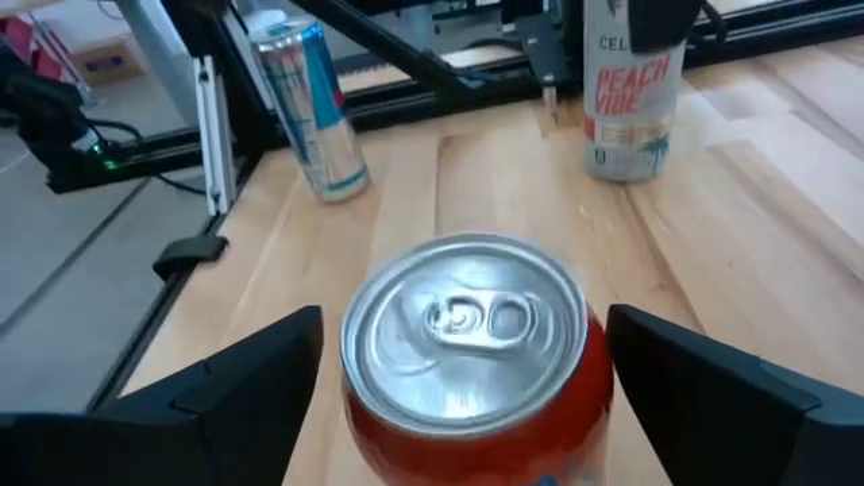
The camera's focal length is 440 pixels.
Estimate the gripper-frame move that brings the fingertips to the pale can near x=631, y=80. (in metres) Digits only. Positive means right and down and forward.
(0.109, -0.056, 0.180)
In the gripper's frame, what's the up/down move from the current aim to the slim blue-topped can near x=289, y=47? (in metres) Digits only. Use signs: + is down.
-0.077
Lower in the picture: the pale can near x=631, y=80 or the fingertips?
the fingertips
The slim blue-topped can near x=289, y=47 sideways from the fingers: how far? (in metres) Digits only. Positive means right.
-0.104
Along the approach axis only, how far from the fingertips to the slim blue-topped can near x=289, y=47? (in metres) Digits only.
0.227
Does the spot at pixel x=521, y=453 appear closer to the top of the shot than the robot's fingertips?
no
